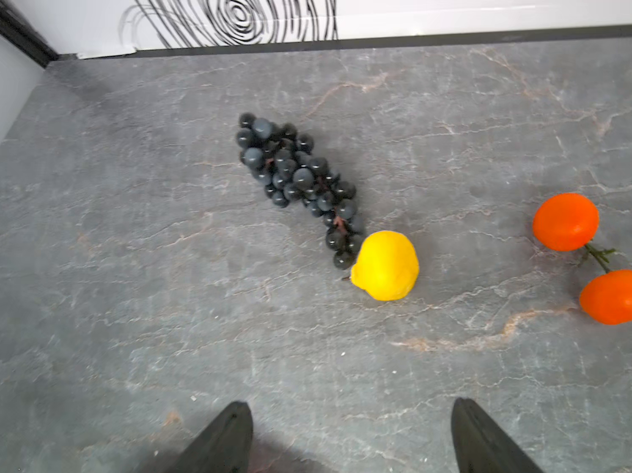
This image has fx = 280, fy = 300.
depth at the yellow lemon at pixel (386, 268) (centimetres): 22
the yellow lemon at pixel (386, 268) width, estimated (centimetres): 5
